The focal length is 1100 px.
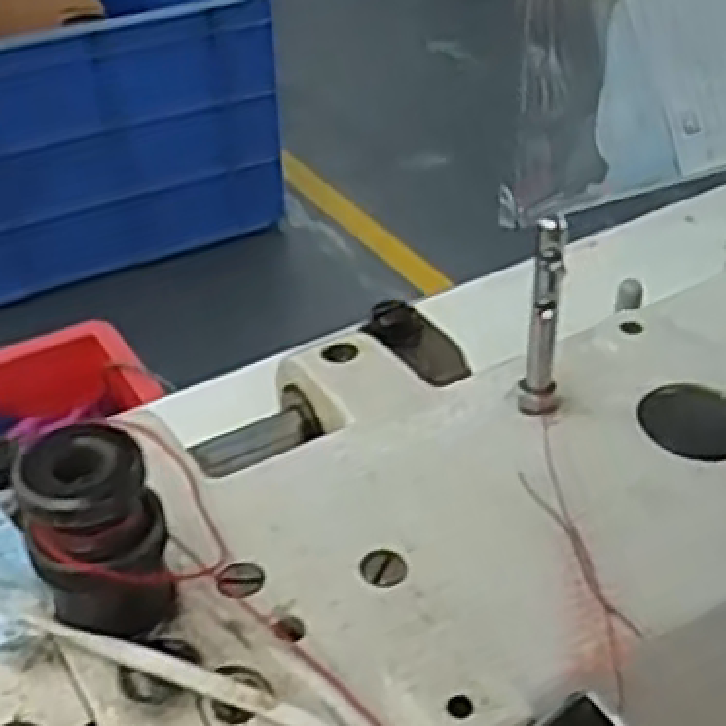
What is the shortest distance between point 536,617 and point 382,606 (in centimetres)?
2.4

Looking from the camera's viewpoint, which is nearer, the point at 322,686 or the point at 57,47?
the point at 322,686

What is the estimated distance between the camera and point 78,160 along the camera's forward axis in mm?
2087

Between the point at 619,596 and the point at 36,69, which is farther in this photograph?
the point at 36,69

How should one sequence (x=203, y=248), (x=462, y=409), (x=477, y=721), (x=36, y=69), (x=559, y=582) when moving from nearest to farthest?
(x=477, y=721) → (x=559, y=582) → (x=462, y=409) → (x=36, y=69) → (x=203, y=248)

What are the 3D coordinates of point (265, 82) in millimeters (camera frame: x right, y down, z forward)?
(-186, -542, 2213)

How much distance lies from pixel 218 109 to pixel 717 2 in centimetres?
166.8

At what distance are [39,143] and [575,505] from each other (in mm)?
1991

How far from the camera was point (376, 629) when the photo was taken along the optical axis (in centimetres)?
16.5

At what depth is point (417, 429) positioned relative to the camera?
205mm

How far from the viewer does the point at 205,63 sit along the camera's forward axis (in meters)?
2.15

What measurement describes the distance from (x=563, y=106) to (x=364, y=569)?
17.52 inches

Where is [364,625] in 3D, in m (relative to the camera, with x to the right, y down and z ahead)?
(0.000, 0.040, 0.165)

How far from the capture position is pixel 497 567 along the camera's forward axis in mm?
175

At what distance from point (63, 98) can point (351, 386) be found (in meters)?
1.95

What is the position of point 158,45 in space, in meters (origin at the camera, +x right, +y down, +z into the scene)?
(-0.370, -0.576, 2.098)

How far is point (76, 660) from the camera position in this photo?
0.16 metres

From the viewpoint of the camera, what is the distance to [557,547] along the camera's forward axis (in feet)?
0.58

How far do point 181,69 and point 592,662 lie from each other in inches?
82.23

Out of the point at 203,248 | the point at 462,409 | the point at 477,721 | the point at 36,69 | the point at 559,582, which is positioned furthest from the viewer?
the point at 203,248

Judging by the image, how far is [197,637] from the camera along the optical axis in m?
0.16

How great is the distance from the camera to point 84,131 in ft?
6.82

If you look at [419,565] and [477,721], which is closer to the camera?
[477,721]
